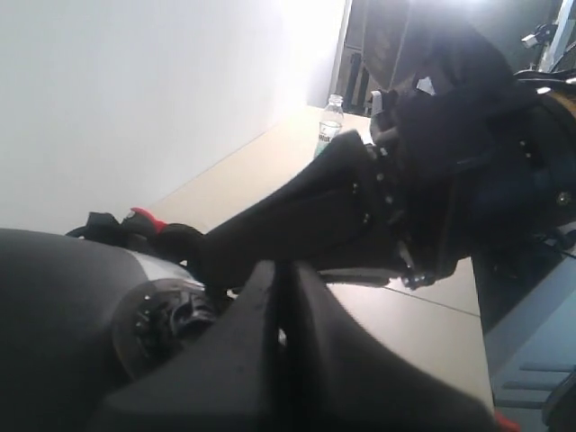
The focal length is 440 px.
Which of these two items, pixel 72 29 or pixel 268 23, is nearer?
pixel 72 29

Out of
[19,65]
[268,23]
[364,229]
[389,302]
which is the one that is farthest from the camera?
[268,23]

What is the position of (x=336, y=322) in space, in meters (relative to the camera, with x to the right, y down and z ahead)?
(0.009, 0.024, 0.084)

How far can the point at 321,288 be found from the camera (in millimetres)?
99

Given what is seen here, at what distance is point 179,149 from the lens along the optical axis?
0.673 m

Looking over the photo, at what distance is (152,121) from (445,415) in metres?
0.587

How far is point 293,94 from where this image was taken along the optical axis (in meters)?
1.120

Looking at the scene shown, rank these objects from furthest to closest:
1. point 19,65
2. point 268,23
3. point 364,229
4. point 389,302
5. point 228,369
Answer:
point 268,23, point 389,302, point 19,65, point 364,229, point 228,369

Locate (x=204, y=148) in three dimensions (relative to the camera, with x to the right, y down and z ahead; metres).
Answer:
(-0.138, -0.080, 0.750)

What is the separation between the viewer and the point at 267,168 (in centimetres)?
85.2

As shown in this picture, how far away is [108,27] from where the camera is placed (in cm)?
47.9

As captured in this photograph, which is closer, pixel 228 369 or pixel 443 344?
pixel 228 369

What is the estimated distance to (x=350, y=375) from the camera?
64 mm

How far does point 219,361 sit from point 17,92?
417 mm

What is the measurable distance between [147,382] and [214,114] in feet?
2.338

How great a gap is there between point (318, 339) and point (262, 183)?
71.6 cm

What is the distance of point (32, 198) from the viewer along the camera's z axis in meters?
0.439

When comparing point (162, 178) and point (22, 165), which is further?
point (162, 178)

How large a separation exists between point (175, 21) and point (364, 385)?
60.2 centimetres

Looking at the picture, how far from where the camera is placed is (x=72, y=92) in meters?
0.454

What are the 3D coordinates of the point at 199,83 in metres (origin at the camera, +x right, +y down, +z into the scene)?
(-0.133, -0.172, 0.678)

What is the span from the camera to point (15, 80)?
39.3 centimetres

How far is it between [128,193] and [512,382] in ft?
1.907
